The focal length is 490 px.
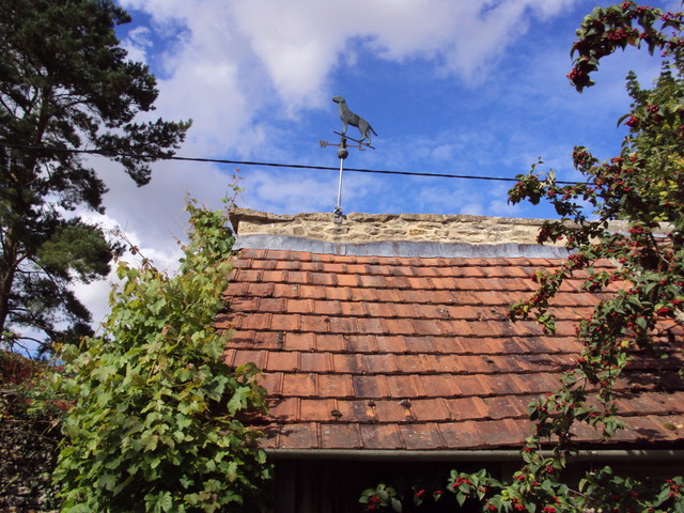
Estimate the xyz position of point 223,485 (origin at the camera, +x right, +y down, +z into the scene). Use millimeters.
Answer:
(-613, 1190, 2561)

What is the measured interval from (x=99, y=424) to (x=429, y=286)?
2.94 m

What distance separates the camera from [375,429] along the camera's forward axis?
2.89 m

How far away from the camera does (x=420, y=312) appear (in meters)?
4.19

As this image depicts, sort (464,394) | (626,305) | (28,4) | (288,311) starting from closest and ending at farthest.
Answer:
(626,305)
(464,394)
(288,311)
(28,4)

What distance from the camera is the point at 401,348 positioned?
3.66 meters

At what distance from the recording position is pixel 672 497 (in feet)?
8.95

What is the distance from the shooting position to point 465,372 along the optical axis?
3.48 meters

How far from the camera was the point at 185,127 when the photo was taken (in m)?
12.2

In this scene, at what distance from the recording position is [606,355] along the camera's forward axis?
278cm

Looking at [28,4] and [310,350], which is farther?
[28,4]

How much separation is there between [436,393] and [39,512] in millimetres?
4974

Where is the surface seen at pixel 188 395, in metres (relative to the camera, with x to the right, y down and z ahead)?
(-0.83, 0.75, 2.67)

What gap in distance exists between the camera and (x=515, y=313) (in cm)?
359

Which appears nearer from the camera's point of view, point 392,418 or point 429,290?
point 392,418

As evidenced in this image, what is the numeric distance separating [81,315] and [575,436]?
1133 centimetres

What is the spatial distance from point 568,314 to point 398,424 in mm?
2201

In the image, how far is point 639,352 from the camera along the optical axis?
3846 millimetres

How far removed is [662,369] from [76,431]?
3.93m

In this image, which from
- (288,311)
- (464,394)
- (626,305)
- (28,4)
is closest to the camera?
(626,305)

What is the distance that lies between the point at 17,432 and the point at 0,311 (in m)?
6.62

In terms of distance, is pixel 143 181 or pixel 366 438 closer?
pixel 366 438

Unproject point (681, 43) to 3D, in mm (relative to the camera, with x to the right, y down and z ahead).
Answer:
(2043, -1284, 2971)
